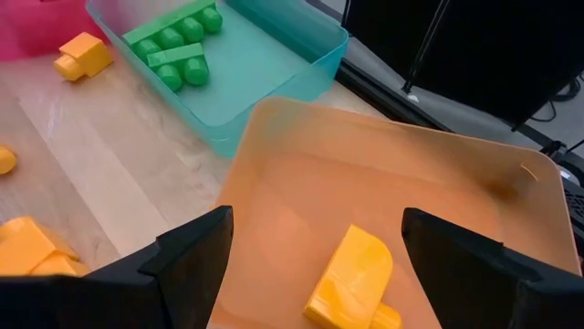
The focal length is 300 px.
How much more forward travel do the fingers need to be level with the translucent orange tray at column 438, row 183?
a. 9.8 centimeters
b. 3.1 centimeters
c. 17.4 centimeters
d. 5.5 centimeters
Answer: c. 17.4 centimeters
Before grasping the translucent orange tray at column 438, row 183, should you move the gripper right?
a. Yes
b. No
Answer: a. Yes
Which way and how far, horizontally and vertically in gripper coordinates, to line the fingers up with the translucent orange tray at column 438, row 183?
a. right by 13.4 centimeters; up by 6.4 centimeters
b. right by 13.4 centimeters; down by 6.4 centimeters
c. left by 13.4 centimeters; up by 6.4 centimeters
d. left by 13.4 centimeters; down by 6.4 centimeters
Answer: b. right by 13.4 centimeters; down by 6.4 centimeters
